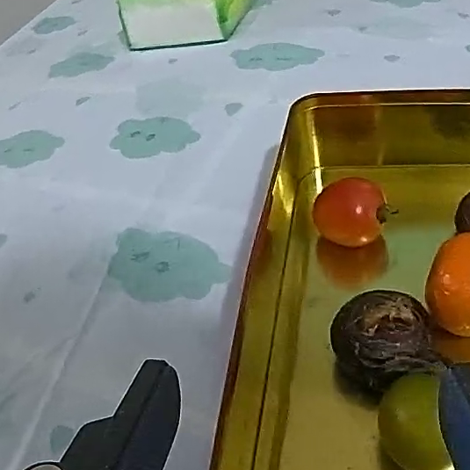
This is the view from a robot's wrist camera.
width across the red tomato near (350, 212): 0.033 m
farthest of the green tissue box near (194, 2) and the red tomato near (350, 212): the green tissue box
